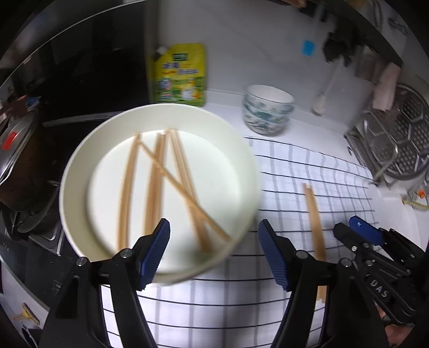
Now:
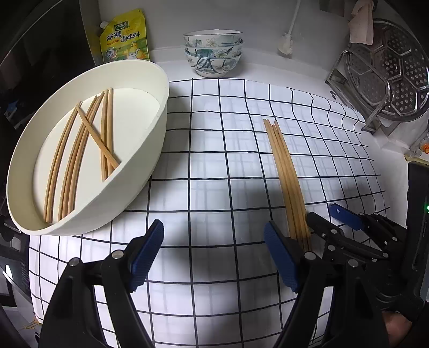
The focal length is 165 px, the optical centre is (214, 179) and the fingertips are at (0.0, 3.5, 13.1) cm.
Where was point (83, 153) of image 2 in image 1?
[162, 197]
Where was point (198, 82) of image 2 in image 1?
[256, 142]
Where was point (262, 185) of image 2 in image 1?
[299, 237]
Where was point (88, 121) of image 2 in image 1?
[158, 162]
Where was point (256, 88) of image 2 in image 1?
[298, 153]
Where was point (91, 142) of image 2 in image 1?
[170, 188]
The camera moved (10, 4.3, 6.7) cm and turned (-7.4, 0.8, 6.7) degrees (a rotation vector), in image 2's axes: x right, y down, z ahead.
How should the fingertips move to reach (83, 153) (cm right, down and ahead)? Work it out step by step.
Same point in image 1: (162, 197)
Lens distortion: too large to triangulate
Depth ≈ 17.3 cm
Right of the camera ≈ -18.1 cm
Down from the camera ≈ -3.7 cm
Offset = (right, down, depth) - fingertips = (-18.1, -3.7, 17.3) - (0.0, 3.5, 13.1) = (-18.1, -7.2, 4.2) cm
Would the fingertips close on that exact spot? no
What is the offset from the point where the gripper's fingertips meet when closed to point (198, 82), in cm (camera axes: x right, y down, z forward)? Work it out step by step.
Same point in image 1: (256, 142)
Lens distortion: too large to triangulate
Depth ≈ 25.9 cm
Right of the camera ≈ -2.8 cm
Down from the camera ≈ -17.5 cm
Offset = (right, down, depth) - fingertips = (-2.8, -17.5, 25.9) - (0.0, 3.5, 13.1) = (-2.8, -21.0, 12.8) cm
Would the fingertips close on that exact spot? no
